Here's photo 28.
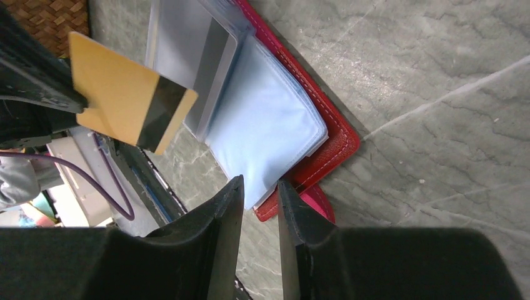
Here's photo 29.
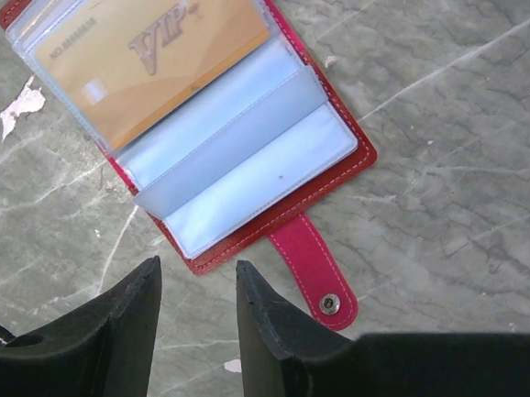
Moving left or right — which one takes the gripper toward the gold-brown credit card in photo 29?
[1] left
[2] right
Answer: 1
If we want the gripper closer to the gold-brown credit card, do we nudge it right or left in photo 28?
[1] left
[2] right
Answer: 1
